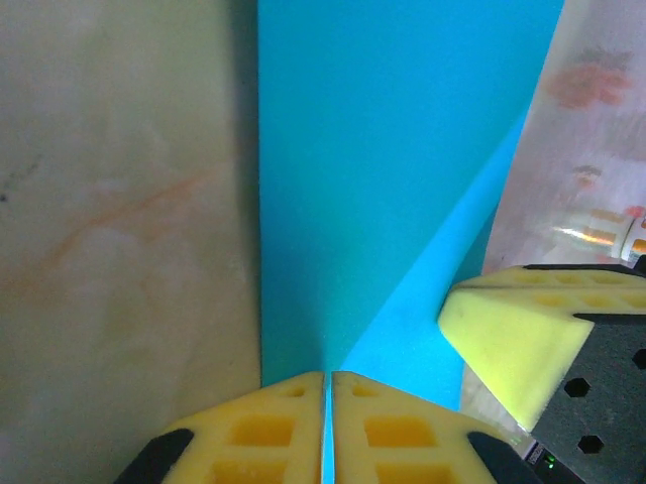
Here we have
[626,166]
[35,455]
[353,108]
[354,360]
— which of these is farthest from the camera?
[626,166]

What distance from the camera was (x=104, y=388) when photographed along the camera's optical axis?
0.057 m

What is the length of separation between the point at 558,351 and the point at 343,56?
0.295 ft

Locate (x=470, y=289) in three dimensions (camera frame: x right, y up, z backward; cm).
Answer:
(4.7, -1.5, -12.6)

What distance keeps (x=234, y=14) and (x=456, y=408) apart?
0.576 feet

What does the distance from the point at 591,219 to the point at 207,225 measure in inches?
11.51

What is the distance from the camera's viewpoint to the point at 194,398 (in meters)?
0.069

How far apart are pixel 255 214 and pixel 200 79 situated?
23mm

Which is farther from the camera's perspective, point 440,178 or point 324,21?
point 440,178

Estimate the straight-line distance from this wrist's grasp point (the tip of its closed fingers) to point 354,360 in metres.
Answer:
0.009

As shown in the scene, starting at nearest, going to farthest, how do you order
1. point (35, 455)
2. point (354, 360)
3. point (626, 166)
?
point (35, 455), point (354, 360), point (626, 166)

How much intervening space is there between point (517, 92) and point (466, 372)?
11.6cm

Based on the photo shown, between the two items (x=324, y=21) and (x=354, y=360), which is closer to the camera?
(x=324, y=21)

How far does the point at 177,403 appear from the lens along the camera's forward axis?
0.219 ft

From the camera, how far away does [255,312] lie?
0.241ft

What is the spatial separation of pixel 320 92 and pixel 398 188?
3.3 centimetres

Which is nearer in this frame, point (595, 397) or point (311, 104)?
point (311, 104)

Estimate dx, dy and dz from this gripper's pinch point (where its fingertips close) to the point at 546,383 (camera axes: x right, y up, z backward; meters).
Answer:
(0.058, -0.008, -0.009)

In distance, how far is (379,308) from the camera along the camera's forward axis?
0.101 metres

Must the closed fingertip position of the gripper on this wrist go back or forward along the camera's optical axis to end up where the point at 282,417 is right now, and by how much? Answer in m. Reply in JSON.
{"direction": "back", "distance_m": 0.025}

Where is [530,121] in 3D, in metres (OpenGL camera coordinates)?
(0.074, 0.043, -0.140)

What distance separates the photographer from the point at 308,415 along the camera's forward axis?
0.069 m

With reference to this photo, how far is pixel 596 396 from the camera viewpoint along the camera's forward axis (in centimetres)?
10.3

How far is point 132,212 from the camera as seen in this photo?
0.171 ft

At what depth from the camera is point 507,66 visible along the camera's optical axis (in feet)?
0.360

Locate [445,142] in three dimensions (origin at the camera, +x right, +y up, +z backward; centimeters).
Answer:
(3.1, 2.5, -10.0)

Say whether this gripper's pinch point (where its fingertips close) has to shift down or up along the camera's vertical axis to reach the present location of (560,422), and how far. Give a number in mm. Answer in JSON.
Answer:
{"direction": "down", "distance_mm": 19}
